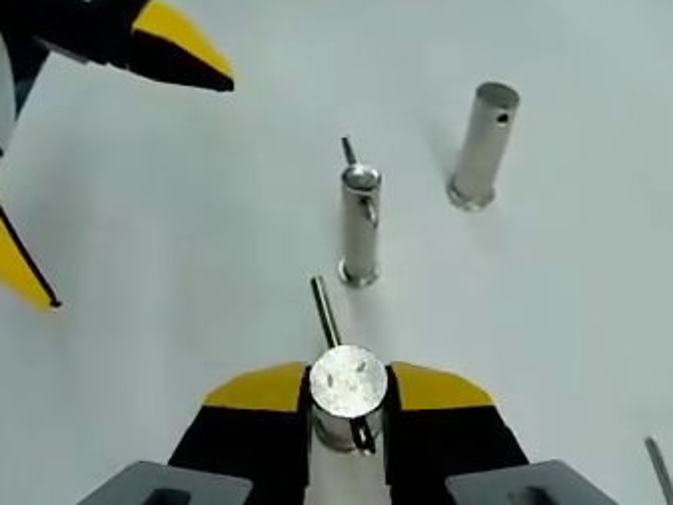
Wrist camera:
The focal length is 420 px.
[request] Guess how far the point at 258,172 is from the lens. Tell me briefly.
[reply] Its depth is about 0.228 m.
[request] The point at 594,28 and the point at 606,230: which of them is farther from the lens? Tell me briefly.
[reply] The point at 594,28, it's more distant.
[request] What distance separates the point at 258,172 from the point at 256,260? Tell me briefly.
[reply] Approximately 0.057 m.
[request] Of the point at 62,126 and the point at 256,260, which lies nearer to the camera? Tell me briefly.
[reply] Should be the point at 256,260.
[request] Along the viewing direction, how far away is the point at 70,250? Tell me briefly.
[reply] About 0.202 m.
